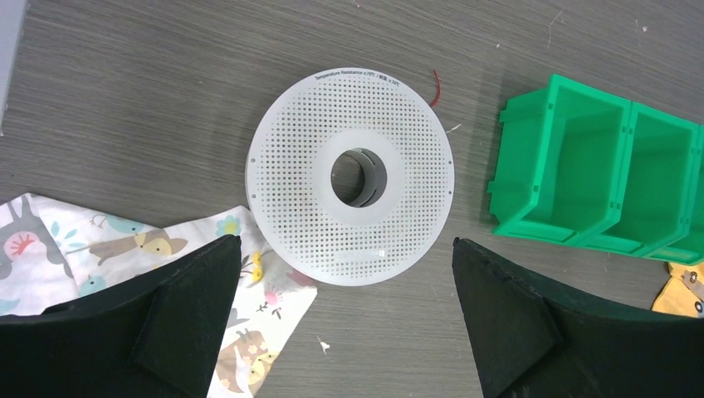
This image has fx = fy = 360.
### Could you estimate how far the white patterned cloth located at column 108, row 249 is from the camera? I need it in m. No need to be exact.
That's 0.32 m.

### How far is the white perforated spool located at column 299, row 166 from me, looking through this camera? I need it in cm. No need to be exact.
Estimated at 31 cm.

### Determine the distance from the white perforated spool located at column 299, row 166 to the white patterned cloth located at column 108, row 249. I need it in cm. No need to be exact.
Close to 19 cm.

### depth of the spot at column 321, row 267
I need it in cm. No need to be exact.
The spot at column 321, row 267 sits about 32 cm away.

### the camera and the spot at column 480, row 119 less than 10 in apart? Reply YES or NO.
NO

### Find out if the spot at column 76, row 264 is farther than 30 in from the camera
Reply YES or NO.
NO

